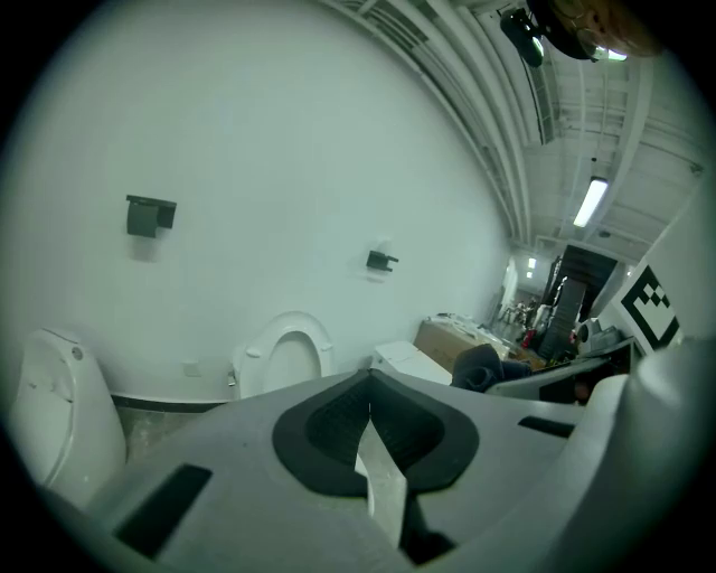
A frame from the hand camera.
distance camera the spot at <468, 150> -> roughly 1.31 metres
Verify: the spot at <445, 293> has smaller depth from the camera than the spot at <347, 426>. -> no
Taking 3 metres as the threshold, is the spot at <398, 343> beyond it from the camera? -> no
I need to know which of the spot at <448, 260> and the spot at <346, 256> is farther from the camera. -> the spot at <448, 260>
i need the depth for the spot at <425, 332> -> roughly 1.57 metres
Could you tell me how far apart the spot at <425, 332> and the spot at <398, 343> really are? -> roughly 0.44 metres
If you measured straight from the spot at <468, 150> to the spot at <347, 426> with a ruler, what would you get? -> roughly 2.24 metres
